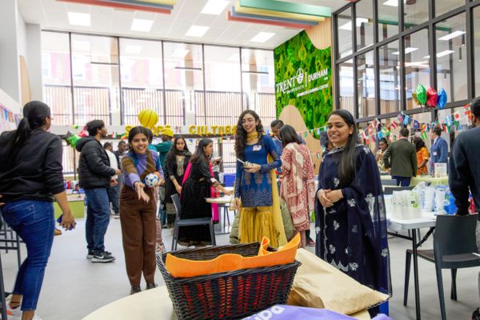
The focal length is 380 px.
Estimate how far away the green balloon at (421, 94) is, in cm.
643.8
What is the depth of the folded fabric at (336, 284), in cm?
87.8
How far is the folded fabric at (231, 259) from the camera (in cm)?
79.6
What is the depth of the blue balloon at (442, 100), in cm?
654.7
